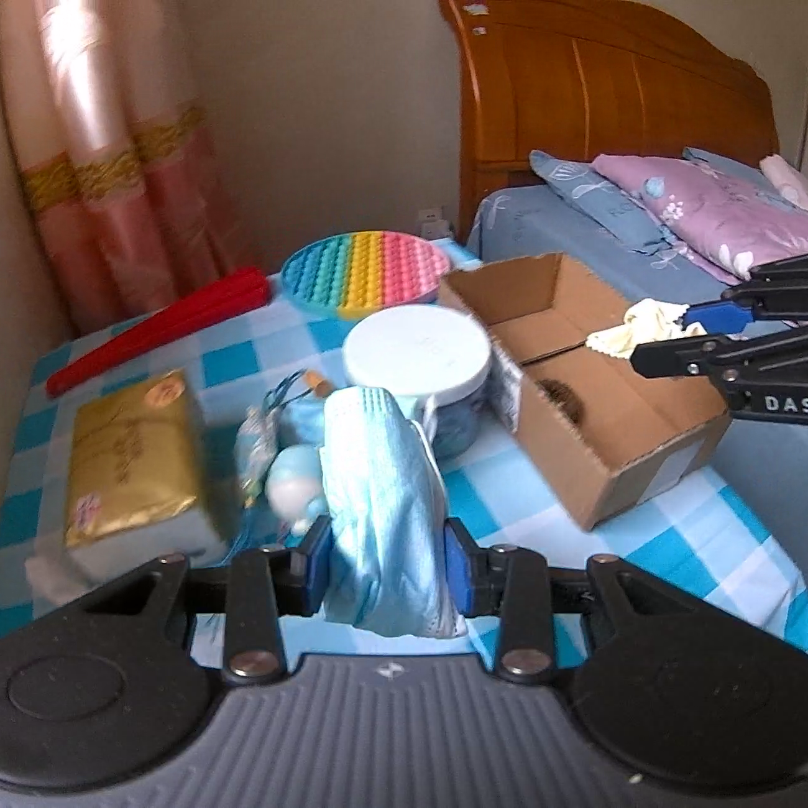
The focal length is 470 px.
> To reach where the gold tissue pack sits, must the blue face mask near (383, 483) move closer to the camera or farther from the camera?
farther
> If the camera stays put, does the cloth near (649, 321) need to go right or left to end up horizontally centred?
left
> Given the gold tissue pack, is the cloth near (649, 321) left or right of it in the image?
right
